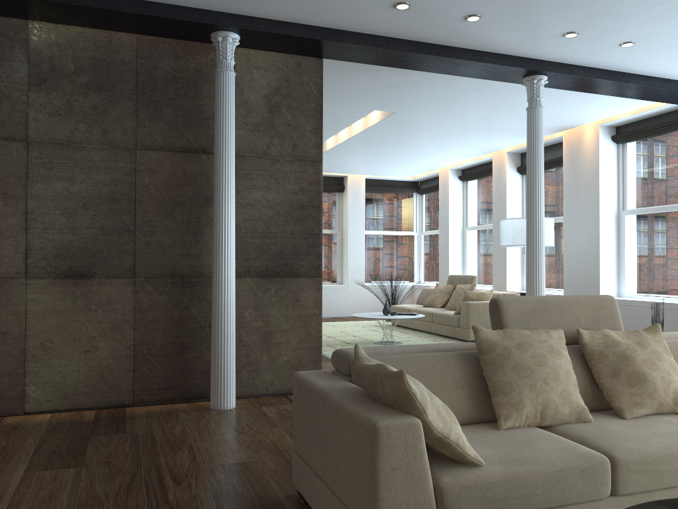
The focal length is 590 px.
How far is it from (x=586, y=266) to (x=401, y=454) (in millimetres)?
6965

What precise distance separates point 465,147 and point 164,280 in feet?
20.3

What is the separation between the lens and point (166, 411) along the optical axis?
14.5ft

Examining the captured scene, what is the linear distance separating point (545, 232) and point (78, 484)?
632cm

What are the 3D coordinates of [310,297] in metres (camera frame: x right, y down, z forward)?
(-0.24, 0.37, 5.05)

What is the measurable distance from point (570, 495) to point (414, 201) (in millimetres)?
11456

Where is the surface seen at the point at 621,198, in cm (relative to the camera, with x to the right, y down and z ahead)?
(383, -76, 796)

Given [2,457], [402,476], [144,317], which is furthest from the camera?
[144,317]

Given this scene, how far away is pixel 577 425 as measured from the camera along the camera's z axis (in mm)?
2620

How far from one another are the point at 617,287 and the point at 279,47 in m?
5.73

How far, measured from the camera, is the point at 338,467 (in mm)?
2223

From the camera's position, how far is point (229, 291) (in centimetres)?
452

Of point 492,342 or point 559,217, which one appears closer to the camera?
point 492,342

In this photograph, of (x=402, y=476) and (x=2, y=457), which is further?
(x=2, y=457)

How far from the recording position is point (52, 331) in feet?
14.3

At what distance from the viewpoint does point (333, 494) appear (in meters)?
2.30

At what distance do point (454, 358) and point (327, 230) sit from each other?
32.7 feet

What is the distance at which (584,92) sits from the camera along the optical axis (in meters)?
6.07

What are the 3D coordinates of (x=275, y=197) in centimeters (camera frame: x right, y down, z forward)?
(-54, -48, 496)

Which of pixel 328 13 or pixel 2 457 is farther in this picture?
pixel 328 13

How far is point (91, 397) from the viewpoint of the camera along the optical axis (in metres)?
4.45

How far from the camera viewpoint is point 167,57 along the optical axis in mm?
4676

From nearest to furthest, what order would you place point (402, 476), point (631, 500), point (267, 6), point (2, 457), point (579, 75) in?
point (402, 476), point (631, 500), point (2, 457), point (267, 6), point (579, 75)
